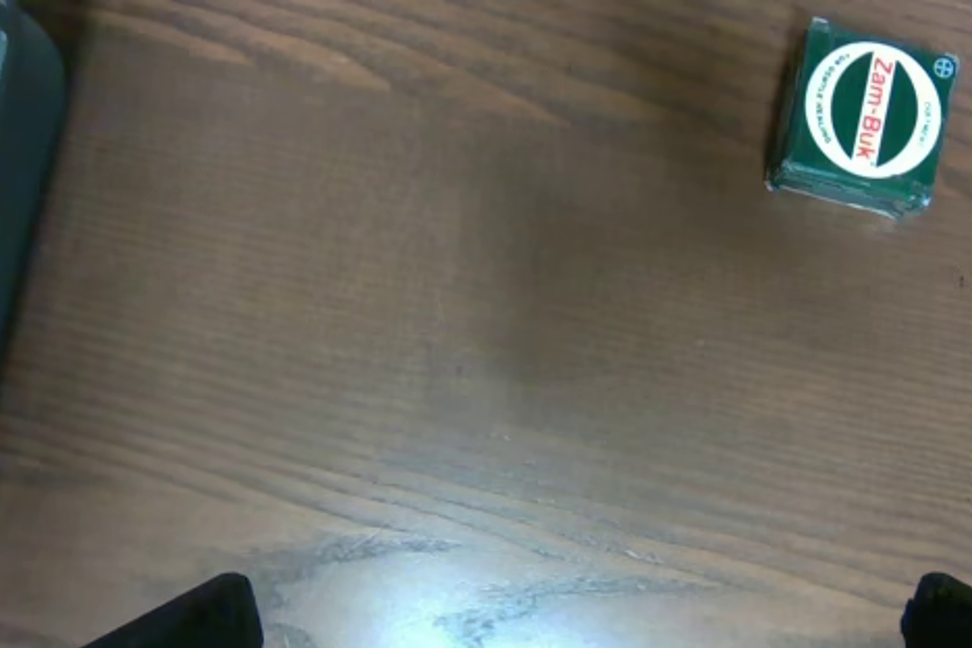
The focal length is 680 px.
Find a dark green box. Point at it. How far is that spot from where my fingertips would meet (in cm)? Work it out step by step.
Where the fingertips would meet: at (570, 614), depth ≈ 9.5 cm
Dark green box: at (854, 156), depth ≈ 26.5 cm
Forward = object depth - fingertip depth = 26.5 - 9.5 = 17.0 cm
Right of the fingertips ≈ 11.0 cm
Down from the fingertips ≈ -12.0 cm
Total distance = √(forward² + right² + down²) = √(17.0² + 11.0² + (-12.0)²) = 23.5 cm
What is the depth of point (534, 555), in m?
0.28
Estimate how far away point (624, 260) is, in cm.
28.6
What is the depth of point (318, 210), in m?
0.28
